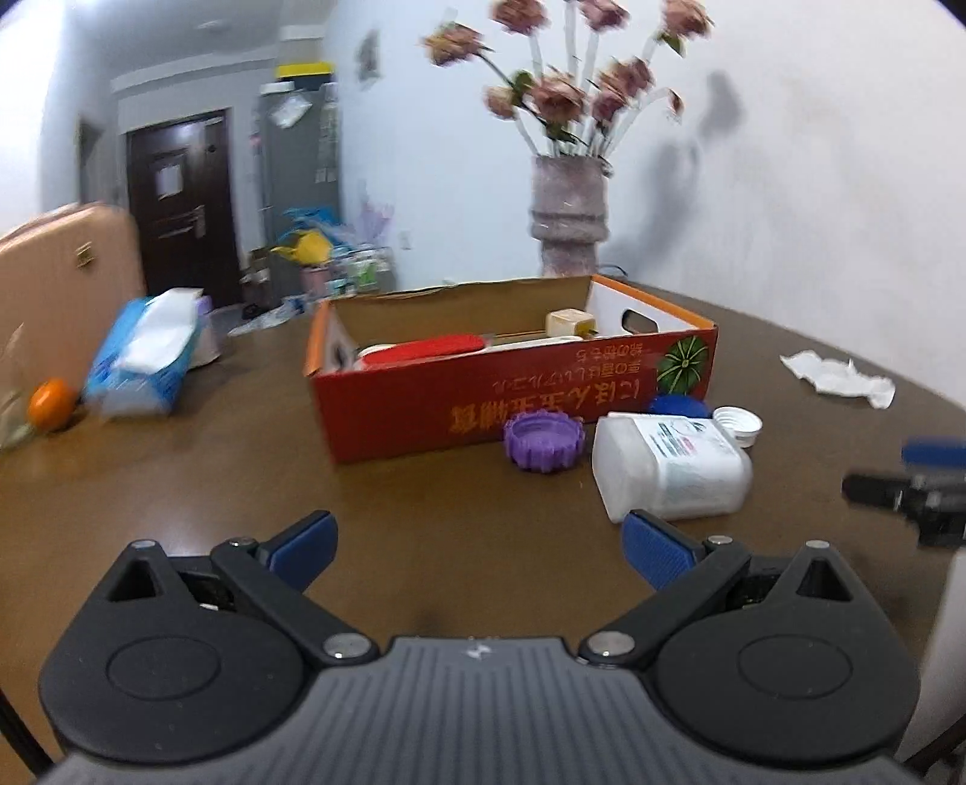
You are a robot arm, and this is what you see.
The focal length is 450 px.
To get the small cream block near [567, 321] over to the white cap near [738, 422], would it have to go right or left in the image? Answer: right
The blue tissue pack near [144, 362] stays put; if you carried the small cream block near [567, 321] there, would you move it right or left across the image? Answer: left
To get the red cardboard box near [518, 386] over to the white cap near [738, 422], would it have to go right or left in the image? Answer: right
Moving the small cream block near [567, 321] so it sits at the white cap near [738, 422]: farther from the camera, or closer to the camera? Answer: closer
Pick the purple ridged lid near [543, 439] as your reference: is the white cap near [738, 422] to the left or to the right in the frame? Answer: right
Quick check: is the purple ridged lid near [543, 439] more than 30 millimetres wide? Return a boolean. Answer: True
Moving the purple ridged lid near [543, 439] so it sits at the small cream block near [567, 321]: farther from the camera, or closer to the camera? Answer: farther
